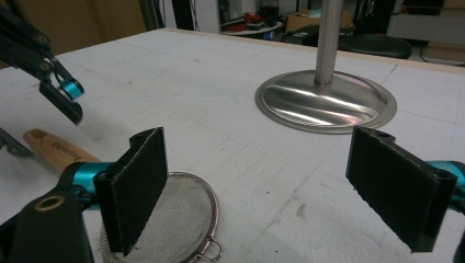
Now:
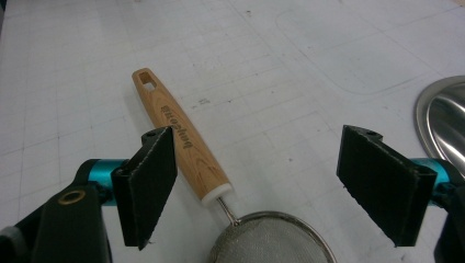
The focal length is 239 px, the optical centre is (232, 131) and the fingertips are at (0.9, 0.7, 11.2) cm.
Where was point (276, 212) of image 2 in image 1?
[178, 172]
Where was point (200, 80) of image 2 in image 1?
[92, 129]
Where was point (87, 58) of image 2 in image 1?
out of view
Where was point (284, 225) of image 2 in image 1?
[185, 181]
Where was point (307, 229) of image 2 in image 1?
[201, 182]
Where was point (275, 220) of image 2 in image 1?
[179, 177]
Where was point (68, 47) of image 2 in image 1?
out of view
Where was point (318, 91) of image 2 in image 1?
[188, 108]
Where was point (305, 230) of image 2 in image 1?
[200, 183]
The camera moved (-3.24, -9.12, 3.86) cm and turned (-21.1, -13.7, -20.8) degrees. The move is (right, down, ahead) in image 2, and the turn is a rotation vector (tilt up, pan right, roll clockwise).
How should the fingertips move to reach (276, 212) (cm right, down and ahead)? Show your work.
Same point in image 1: (178, 172)
Lens distortion: small
With the camera's turn undone = (178, 172) rotated by (21.1, 13.7, 20.8) degrees = (240, 73)
Disparity in y = 73 - 212 = -139 px
Pixels from centre = 73 - 131 = -58 px
Depth = (focal length * move down - pixels from centre * move ahead) / disparity = (239 * (-9.12) - (-58) * 3.86) / (-139) = (-2179.68 - (-223.88)) / (-139) = -1955.8 / (-139) = 14.1 cm
Right of the camera = (x - centre x) * depth / focal length = (276 - 232) * 14.1 / 239 = 2.6 cm
Down from the camera = (y - centre y) * depth / focal length = (212 - 131) * 14.1 / 239 = 4.8 cm
Offset = (right, down, depth) - fingertips = (2.6, 4.8, 14.1) - (0.9, 0.7, 11.2) = (1.7, 4.1, 2.9) cm
Would the fingertips close on that exact spot? no
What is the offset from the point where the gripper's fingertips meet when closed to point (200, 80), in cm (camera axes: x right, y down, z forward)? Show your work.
Same point in image 1: (92, 129)
Lens distortion: small
With the camera's turn undone = (92, 129) rotated by (21.1, 13.7, 20.8) degrees = (175, 2)
Disparity in y = 2 - 80 = -78 px
Pixels from centre = 2 - 131 = -129 px
Depth = (focal length * move down - pixels from centre * move ahead) / disparity = (239 * (-9.12) - (-129) * 3.86) / (-78) = (-2179.68 - (-497.94)) / (-78) = -1681.74 / (-78) = 21.6 cm
Right of the camera = (x - centre x) * depth / focal length = (200 - 232) * 21.6 / 239 = -2.9 cm
Down from the camera = (y - centre y) * depth / focal length = (80 - 131) * 21.6 / 239 = -4.6 cm
Offset = (right, down, depth) - fingertips = (-2.9, -4.6, 21.6) - (0.9, 0.7, 11.2) = (-3.8, -5.3, 10.4) cm
Would the fingertips close on that exact spot? no
